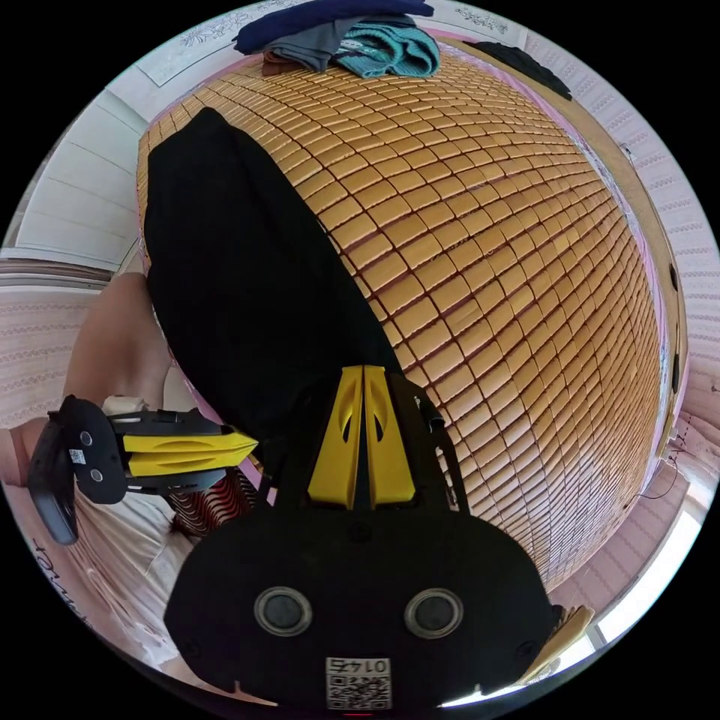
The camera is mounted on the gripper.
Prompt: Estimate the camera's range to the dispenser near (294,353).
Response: The camera can't see the dispenser from here.

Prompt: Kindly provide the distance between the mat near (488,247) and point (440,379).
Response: My estimate is 6.4 inches.

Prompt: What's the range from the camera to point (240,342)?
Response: It's about 7.4 inches away.

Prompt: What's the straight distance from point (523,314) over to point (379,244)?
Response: Around 7.3 inches.

